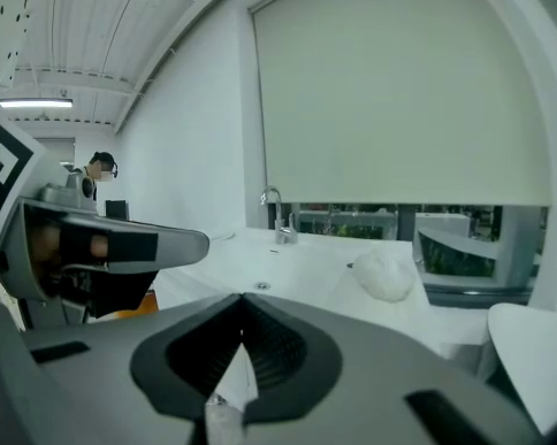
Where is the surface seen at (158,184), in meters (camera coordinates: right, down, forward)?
(-1.267, -0.391, 1.533)

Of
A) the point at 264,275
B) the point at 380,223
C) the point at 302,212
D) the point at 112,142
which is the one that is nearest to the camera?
the point at 264,275

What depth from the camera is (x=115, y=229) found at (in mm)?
75

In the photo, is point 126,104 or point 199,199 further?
point 126,104

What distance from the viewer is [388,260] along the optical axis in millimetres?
402

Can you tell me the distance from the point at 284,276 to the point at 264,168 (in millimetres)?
708

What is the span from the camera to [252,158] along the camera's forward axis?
3.163 feet

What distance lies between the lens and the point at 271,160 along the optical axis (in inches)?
40.33

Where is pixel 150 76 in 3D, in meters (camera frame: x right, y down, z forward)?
(-1.619, -1.940, 1.421)

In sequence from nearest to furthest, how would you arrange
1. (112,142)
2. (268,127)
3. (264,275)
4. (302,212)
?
(264,275) → (268,127) → (302,212) → (112,142)

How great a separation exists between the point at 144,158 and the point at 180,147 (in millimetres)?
1014

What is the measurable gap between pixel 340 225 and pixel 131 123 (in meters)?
3.390

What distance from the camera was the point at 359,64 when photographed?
26.00 inches

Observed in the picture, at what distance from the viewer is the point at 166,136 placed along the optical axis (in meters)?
1.338

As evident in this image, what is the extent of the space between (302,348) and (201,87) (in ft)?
4.952

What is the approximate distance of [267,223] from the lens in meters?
1.138

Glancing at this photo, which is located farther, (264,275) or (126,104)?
(126,104)

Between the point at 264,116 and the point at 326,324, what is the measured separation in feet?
3.800

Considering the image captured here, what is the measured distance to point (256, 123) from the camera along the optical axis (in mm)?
957

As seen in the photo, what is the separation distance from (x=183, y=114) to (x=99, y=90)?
185.3cm

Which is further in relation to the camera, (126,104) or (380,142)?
(126,104)

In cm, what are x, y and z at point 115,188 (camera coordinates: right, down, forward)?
(-304.0, -60.0, 235.2)

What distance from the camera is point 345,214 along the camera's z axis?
1.445m
